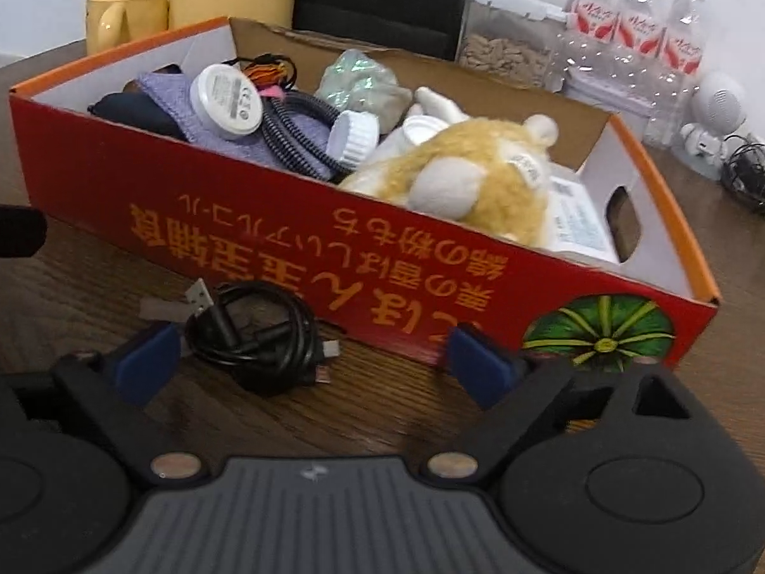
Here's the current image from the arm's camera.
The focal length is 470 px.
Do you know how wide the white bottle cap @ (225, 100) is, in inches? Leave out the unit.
1.6

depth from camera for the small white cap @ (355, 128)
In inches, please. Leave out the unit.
10.3

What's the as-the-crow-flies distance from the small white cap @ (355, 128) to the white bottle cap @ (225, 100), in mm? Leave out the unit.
77

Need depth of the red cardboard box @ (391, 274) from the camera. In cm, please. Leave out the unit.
16.1

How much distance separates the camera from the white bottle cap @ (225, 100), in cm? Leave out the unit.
22.5

